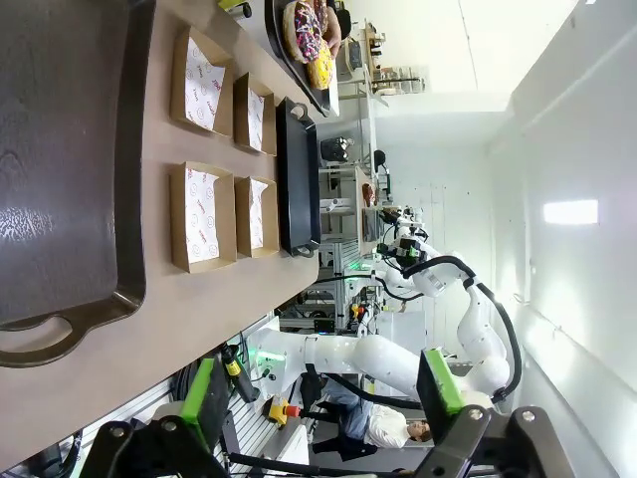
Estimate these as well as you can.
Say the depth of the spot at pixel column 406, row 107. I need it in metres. 4.23
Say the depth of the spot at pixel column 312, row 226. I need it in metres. 1.07
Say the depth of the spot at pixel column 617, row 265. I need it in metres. 1.82
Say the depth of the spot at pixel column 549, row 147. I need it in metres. 2.86
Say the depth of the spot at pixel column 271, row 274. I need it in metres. 0.77
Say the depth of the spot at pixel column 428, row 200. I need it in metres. 4.75
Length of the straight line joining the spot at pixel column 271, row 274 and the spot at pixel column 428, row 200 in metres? 4.34
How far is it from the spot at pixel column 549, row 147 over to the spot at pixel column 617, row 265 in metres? 1.50
